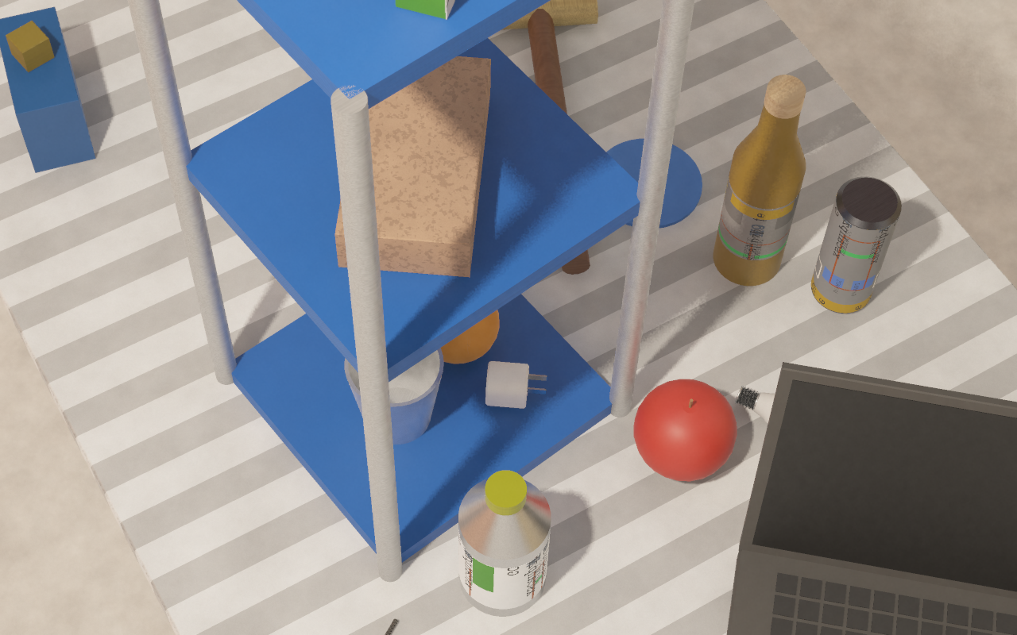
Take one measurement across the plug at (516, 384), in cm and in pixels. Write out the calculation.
Physical size ~ 3.6 cm
Edges: (514, 407), (518, 364)
Apparent size = sqrt((518 - 514)**2 + (407 - 364)**2) = 43 px
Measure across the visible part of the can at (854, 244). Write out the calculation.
Physical size ~ 5.2 cm
Edges: (825, 235), (885, 255)
Apparent size = sqrt((885 - 825)**2 + (255 - 235)**2) = 63 px
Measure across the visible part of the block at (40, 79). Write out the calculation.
Physical size ~ 14.0 cm
Edges: (24, 13), (63, 166)
Apparent size = sqrt((63 - 24)**2 + (166 - 13)**2) = 158 px
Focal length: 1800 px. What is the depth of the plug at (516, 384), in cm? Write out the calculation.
Depth = focal length * physical size / apparent size = 1800 * 3.6 / 43 = 150.7 cm
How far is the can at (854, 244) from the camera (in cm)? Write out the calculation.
Depth = focal length * physical size / apparent size = 1800 * 5.2 / 63 = 148.6 cm
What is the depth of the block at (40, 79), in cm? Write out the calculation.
Depth = focal length * physical size / apparent size = 1800 * 14.0 / 158 = 159.5 cm
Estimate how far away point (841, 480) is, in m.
1.345
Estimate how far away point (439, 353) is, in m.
1.405
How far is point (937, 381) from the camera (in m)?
1.516
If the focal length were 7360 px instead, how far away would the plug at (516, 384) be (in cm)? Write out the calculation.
Depth = focal length * physical size / apparent size = 7360 * 3.6 / 43 = 616.2 cm
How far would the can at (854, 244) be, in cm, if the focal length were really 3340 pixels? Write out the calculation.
Depth = focal length * physical size / apparent size = 3340 * 5.2 / 63 = 275.7 cm
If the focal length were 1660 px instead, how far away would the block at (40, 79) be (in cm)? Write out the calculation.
Depth = focal length * physical size / apparent size = 1660 * 14.0 / 158 = 147.1 cm
